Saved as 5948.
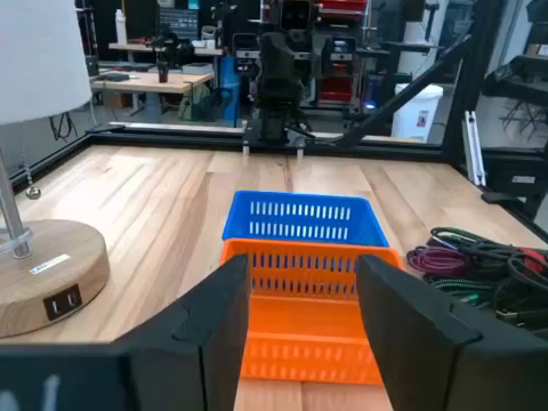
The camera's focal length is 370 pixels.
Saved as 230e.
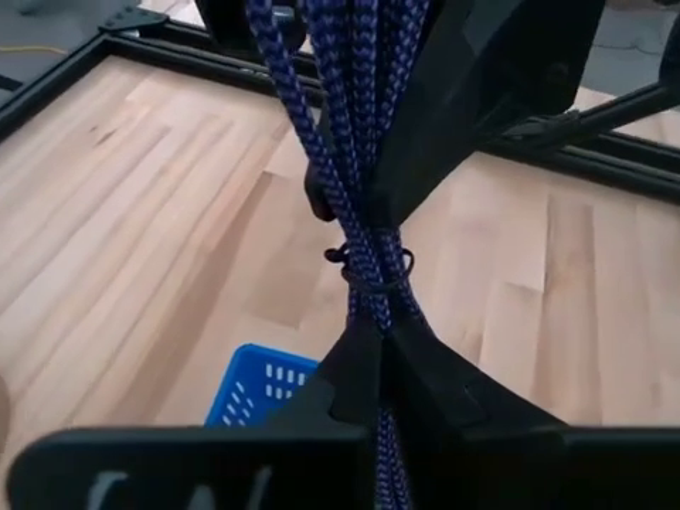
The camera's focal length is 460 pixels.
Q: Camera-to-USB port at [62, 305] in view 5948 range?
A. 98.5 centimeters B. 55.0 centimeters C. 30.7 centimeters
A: C
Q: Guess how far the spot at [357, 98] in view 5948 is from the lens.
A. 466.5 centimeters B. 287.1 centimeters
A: A
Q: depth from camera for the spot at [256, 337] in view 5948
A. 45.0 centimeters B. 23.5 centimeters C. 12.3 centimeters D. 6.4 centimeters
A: B
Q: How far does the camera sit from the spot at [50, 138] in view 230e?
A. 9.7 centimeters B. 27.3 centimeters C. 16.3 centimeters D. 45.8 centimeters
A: D
